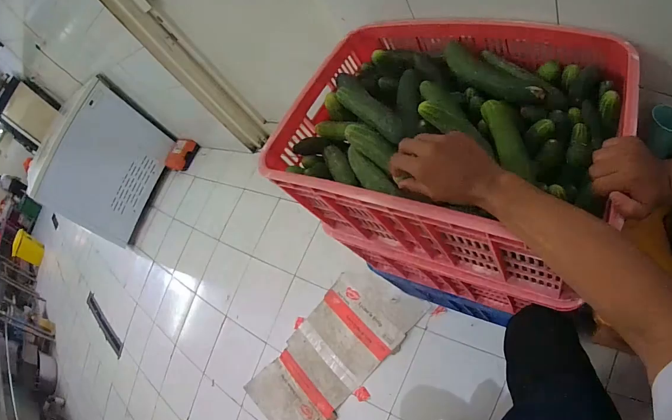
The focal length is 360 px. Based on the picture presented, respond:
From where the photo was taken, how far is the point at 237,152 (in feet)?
6.88

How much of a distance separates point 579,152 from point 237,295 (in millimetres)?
1455

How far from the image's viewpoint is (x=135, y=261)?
2309 mm

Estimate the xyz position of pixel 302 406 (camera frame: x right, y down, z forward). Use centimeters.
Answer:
(-15.0, 68.4, 116.0)

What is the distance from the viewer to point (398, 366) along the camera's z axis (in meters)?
1.06

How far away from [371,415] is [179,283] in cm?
133.4

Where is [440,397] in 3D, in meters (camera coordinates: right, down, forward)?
(0.294, 0.559, 0.946)

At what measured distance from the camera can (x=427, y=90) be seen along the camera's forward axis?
62.4cm

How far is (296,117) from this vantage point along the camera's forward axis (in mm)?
715

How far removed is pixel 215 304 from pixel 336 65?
1285 millimetres

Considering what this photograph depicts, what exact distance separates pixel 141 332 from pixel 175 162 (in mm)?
1139

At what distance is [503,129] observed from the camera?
0.51 m

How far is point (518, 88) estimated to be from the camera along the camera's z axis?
53.6cm

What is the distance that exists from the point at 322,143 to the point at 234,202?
3.989ft

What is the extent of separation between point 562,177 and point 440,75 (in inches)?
11.69

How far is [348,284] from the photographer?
1321 millimetres

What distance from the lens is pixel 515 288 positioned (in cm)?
55.7

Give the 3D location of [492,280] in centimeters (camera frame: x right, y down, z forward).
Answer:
(27.7, 12.4, 59.6)
